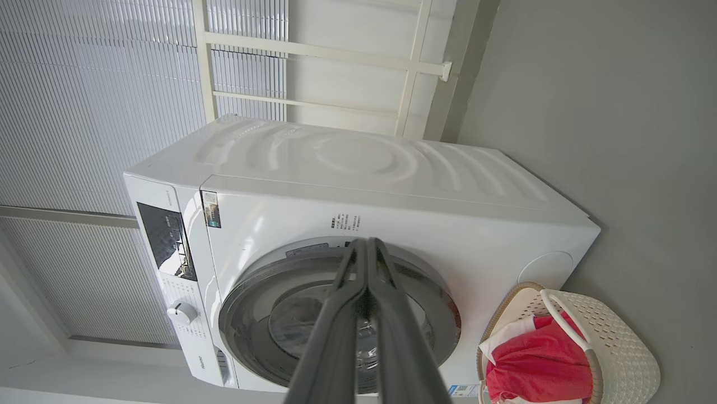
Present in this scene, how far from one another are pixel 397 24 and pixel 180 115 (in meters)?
1.044

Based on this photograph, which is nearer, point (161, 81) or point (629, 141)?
point (629, 141)

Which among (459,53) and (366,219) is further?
(459,53)

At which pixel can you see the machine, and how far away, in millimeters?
(363, 168), 634 millimeters

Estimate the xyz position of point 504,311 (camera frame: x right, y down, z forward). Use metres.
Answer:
(0.312, 0.181, 0.578)

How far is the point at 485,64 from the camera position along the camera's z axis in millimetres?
1079

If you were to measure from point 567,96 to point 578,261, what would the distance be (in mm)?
418

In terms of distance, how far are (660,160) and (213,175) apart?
0.784 meters

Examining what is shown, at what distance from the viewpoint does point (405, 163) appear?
27.56 inches

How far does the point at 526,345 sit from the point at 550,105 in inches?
24.22

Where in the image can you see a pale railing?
(314, 53)

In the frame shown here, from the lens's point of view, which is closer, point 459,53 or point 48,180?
point 459,53

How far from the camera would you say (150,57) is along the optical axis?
1.180 meters

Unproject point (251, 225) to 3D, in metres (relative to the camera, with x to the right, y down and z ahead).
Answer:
(-0.191, -0.001, 0.496)

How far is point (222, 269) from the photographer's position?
55.4 centimetres

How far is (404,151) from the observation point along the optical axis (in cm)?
78.7

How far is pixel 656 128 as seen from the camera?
446 millimetres

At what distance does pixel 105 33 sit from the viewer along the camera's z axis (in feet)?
3.666

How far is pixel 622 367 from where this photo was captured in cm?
36.6
